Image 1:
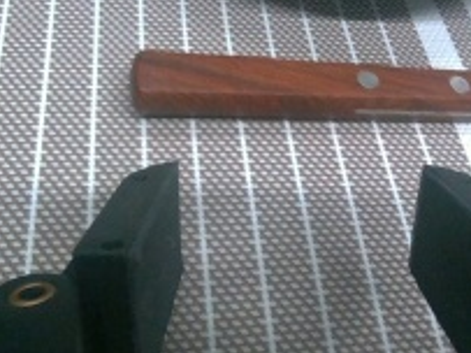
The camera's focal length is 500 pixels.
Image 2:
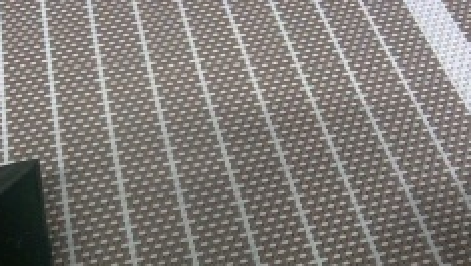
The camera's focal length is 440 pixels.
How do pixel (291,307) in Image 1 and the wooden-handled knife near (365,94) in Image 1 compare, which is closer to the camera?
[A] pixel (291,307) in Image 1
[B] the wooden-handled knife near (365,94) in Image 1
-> [A] pixel (291,307) in Image 1
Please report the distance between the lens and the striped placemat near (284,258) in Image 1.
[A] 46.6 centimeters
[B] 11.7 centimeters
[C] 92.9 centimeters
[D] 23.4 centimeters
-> [B] 11.7 centimeters
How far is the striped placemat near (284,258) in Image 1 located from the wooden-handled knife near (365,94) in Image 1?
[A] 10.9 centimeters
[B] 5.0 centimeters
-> [B] 5.0 centimeters
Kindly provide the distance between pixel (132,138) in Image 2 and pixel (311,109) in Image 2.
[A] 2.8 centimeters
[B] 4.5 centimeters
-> [B] 4.5 centimeters
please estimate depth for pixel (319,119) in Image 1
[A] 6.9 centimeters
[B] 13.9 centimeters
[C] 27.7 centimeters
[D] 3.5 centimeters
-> [B] 13.9 centimeters
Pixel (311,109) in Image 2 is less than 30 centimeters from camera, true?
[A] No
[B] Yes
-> [B] Yes
